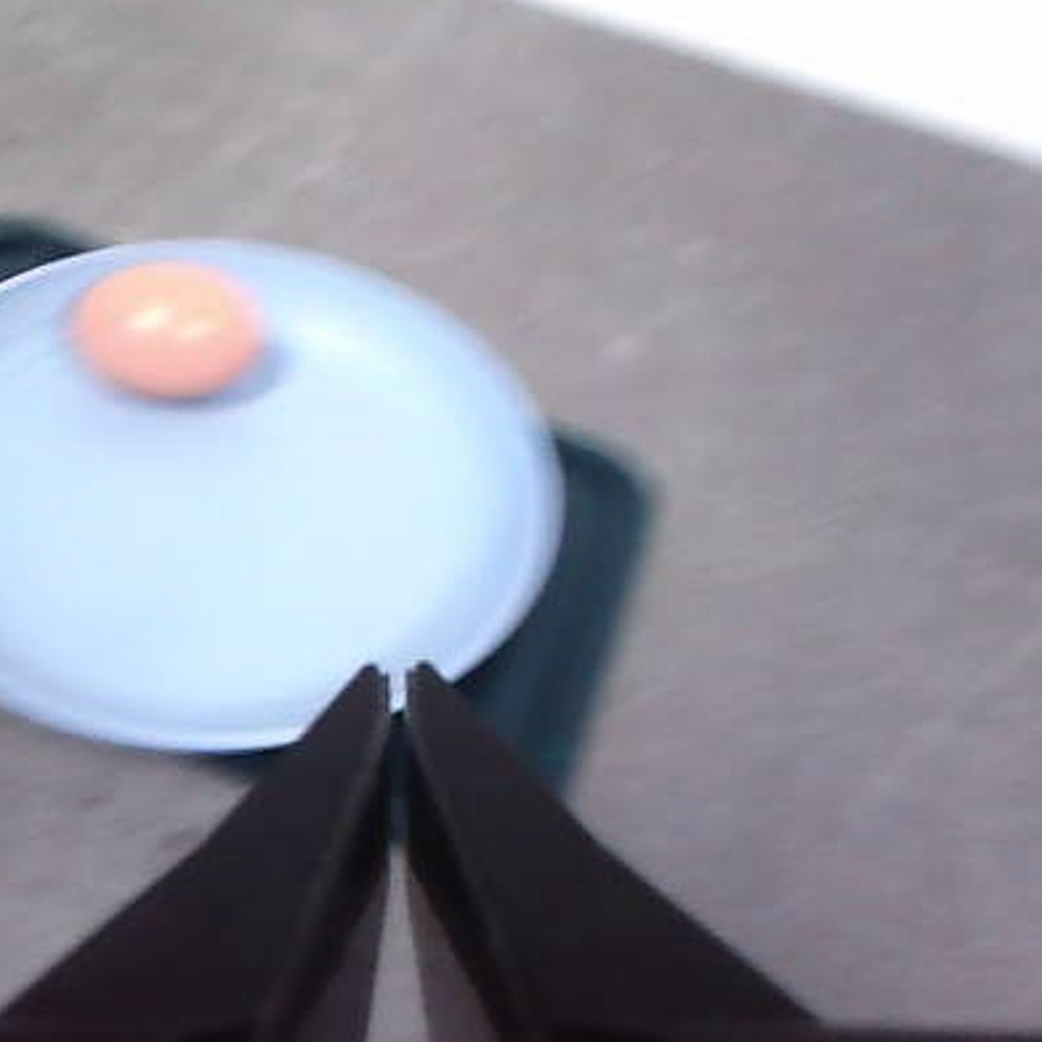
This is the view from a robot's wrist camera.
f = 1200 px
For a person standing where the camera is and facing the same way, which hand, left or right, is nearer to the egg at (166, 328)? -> left
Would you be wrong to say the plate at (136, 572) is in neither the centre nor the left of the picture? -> yes
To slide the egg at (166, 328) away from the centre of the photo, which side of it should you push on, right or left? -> right
